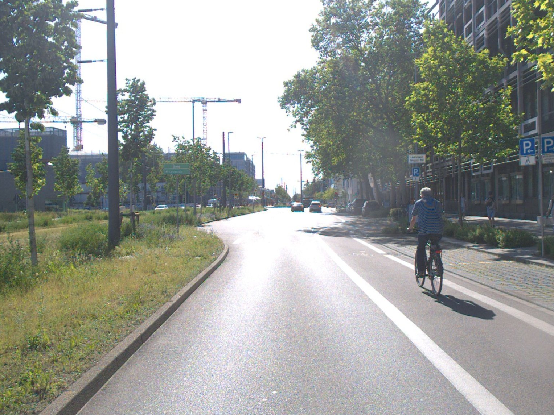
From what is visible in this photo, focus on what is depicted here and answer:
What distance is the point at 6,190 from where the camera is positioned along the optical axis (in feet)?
262

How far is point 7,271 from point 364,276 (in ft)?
22.9

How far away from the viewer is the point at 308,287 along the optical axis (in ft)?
35.5

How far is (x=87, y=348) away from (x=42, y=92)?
586 centimetres

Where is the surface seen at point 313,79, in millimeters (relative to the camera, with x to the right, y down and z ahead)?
(2767, -9202, 44167)

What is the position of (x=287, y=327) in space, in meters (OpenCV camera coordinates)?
(0.14, 1.44, 7.36)

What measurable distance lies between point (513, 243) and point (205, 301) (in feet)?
38.8

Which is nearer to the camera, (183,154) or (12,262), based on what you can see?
(12,262)

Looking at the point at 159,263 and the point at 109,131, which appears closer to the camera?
the point at 159,263

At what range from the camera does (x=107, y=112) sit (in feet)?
72.0

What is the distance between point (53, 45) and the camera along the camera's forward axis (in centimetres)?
1166

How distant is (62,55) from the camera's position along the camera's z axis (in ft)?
36.2

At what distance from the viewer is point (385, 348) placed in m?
6.33

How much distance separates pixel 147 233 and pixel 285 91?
28.0 m

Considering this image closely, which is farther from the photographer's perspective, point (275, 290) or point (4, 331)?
point (275, 290)

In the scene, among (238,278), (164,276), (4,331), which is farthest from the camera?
(238,278)

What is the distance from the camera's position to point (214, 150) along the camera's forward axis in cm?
5758

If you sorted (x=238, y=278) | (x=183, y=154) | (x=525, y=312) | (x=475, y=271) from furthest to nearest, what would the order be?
(x=183, y=154) → (x=475, y=271) → (x=238, y=278) → (x=525, y=312)

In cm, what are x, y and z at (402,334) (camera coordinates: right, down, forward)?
(147, 141, 682)

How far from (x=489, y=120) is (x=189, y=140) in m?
22.5

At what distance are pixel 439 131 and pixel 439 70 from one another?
10.7 feet

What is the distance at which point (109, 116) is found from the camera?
61.7 feet

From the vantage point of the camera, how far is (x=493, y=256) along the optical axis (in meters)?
16.1
